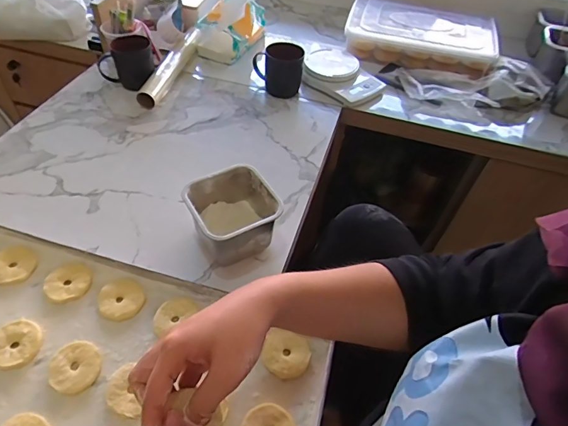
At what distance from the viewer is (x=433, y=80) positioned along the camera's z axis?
2.841ft

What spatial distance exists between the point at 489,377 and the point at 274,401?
296mm

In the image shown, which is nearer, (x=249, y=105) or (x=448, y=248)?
(x=249, y=105)

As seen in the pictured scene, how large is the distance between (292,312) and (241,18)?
2.512 ft

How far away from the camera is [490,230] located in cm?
95.2

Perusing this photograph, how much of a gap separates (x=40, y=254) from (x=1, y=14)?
28.91 inches

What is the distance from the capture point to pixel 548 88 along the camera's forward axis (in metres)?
0.835

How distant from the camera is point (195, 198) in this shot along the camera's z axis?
1.909ft

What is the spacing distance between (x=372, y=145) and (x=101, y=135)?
2.080ft

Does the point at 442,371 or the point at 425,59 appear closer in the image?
the point at 442,371

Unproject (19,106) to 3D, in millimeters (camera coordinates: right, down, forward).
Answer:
(-830, -334, 1190)

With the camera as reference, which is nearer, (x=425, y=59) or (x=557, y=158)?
(x=557, y=158)

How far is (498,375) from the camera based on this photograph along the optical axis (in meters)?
0.231

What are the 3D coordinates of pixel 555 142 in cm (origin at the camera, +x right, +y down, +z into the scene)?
(52.4, -13.8, 78.5)

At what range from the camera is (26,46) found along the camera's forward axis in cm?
100.8

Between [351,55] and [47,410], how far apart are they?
34.00 inches

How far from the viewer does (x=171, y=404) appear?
30.3 cm

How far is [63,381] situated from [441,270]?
0.434m

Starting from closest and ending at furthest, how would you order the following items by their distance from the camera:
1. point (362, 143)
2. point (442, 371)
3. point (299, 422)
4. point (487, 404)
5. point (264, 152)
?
1. point (487, 404)
2. point (442, 371)
3. point (299, 422)
4. point (264, 152)
5. point (362, 143)

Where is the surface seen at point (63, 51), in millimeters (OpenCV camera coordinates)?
(-575, -421, 990)

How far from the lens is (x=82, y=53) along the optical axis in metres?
0.959

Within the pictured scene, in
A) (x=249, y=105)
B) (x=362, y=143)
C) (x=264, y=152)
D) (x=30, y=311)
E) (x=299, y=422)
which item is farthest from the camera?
(x=362, y=143)

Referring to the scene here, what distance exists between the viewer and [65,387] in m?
0.450
